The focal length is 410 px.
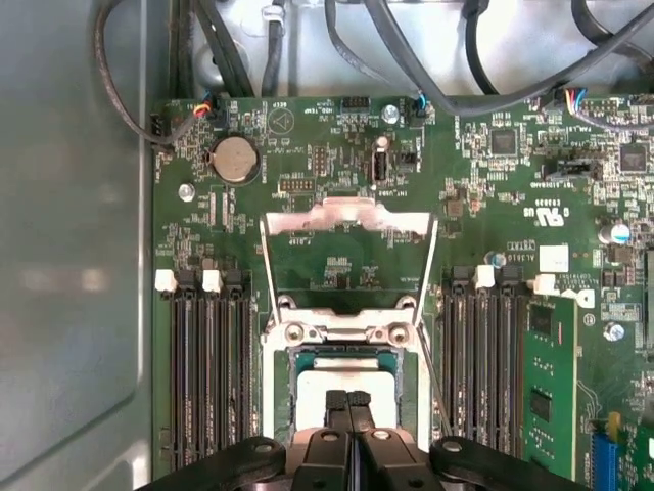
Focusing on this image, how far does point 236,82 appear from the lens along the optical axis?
20.0 cm

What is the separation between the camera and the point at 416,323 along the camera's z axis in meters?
0.180

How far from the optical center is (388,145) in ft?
0.605

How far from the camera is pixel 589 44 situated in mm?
195

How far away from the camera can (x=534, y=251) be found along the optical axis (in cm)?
18.3

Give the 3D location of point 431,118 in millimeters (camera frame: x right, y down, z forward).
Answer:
(49, -60, 185)

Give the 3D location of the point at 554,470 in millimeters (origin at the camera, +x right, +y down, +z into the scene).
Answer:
(90, 86, 157)

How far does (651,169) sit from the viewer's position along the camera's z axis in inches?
7.15

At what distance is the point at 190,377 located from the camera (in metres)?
0.186

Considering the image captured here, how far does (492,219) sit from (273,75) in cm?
12.7

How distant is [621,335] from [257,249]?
16.8 centimetres

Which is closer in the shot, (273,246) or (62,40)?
(62,40)

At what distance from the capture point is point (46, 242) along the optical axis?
0.125 m

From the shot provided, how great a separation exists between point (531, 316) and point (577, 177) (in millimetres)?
67

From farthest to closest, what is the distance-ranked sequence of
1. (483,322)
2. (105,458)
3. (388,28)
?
(483,322)
(105,458)
(388,28)

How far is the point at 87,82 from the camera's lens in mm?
145

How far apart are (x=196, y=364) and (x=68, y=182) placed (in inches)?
3.74

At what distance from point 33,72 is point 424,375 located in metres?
0.183

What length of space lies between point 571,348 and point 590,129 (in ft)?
0.333

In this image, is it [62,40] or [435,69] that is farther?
[435,69]

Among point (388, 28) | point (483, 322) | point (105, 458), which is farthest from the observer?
point (483, 322)

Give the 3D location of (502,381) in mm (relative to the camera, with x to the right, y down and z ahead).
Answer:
(79, 58, 179)
